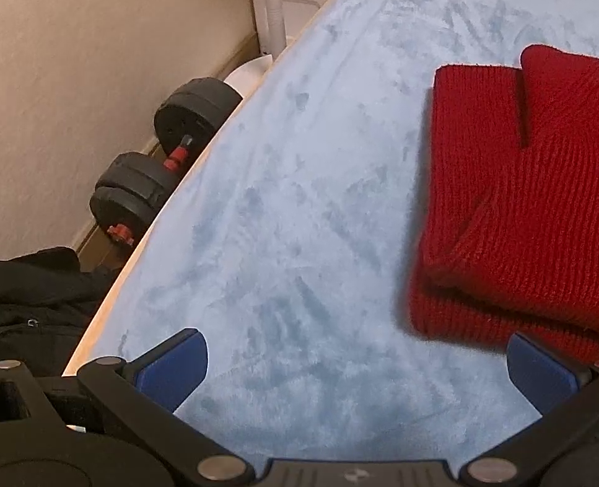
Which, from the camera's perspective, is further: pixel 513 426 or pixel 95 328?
pixel 95 328

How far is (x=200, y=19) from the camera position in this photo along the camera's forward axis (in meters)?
0.962

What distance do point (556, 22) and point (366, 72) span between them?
0.335 meters

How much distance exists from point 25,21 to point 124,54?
25.3 centimetres

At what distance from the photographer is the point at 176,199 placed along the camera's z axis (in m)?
0.383

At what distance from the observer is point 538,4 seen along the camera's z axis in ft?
1.833

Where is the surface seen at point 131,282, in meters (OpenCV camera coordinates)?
(-0.130, 0.031, 0.339)

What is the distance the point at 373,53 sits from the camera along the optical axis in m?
0.471

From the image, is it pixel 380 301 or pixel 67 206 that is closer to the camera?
pixel 380 301

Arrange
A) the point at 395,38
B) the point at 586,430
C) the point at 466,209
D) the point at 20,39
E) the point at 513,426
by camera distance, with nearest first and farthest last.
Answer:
1. the point at 586,430
2. the point at 513,426
3. the point at 466,209
4. the point at 395,38
5. the point at 20,39

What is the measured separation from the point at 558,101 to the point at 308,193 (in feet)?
0.694

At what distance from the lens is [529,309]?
9.36 inches

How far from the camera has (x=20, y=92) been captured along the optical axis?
0.607 metres

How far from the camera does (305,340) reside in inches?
11.49

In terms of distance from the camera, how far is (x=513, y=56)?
474 millimetres

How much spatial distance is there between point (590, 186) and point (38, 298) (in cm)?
53.7

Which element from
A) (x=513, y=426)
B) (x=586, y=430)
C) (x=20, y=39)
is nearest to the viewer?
(x=586, y=430)

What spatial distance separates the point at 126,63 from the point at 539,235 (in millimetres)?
819

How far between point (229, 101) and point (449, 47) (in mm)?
505

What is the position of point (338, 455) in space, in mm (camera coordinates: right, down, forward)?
(20, 123, 249)

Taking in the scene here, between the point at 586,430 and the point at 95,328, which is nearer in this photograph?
the point at 586,430

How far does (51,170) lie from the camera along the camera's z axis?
730 millimetres

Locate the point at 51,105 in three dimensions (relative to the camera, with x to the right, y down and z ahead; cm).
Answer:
(-42.9, -22.4, 68.0)
